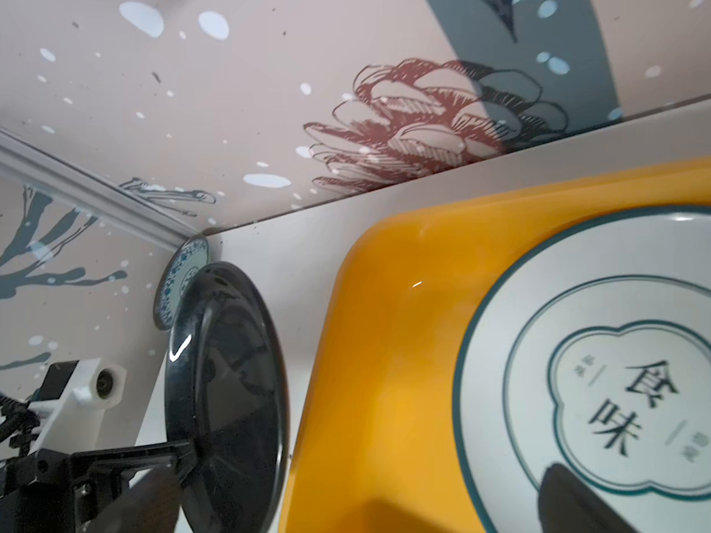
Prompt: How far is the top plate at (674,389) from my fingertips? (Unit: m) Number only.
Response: 0.170

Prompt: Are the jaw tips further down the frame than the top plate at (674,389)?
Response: yes

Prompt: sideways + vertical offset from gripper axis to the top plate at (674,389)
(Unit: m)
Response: 0.148 right, 0.042 down

